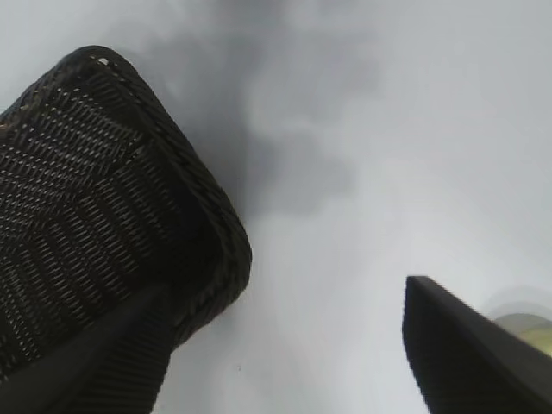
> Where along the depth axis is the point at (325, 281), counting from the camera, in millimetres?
347
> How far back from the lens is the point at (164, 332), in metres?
0.115
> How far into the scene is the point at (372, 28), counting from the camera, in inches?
14.4
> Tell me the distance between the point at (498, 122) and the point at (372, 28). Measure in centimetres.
12.6
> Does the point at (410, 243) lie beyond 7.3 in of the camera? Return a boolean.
true
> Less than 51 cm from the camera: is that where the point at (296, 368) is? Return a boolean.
true
